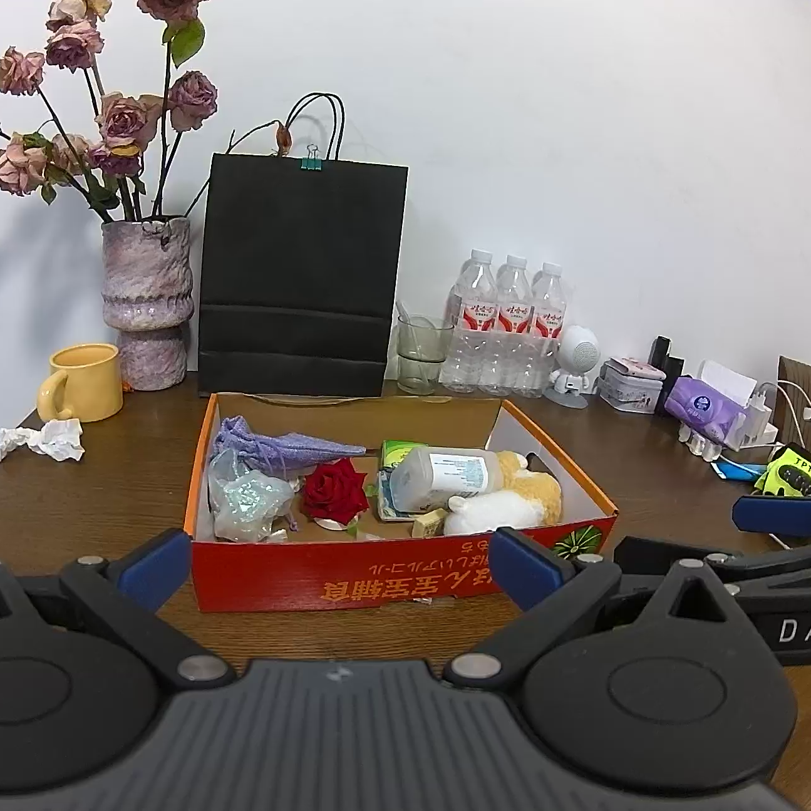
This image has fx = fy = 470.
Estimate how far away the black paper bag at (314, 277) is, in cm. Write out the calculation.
True size ≈ 25.3 cm
Edge pixels: (201, 265), (396, 286)
Apparent size = sqrt((396 - 201)^2 + (286 - 265)^2) = 196 px
Distance from the camera = focal length * true size / apparent size = 470 * 25.3 / 196 = 60.7 cm
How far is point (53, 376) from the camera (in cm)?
47.8
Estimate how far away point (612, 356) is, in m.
0.79
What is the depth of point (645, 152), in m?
0.61
